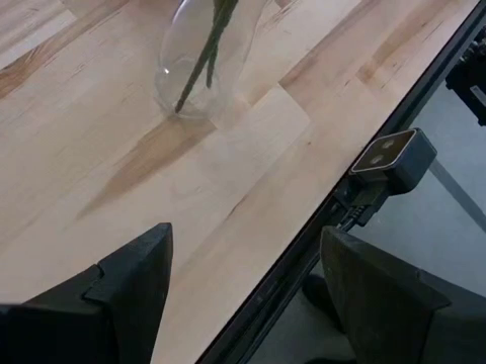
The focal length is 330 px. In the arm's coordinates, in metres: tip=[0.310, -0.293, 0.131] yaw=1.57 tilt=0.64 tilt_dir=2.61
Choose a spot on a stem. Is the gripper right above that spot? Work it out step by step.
Stem: at (224, 15)
Going straight down, the gripper lands at: (169, 245)
Offset right in the image ≈ 0.004 m
Offset up in the image ≈ 0.113 m
Image right, in the arm's axes = (cos(yaw), sin(yaw)) = (cos(1.57), sin(1.57)) = (0.001, 1.000)
Image up, in the arm's axes = (-sin(yaw), cos(yaw)) = (-1.000, 0.001)
Move = offset right × image right + offset up × image up = 0.004 × (0.001, 1.000) + 0.113 × (-1.000, 0.001) = (-0.113, 0.004) m
Goal = tip + move = (0.310, -0.293) + (-0.113, 0.004) = (0.197, -0.289) m
Length of the move = √((-0.113)² + 0.004²) = 0.113 m
Lined up (within 0.02 m)? 0.113 ≥ 0.02, so no
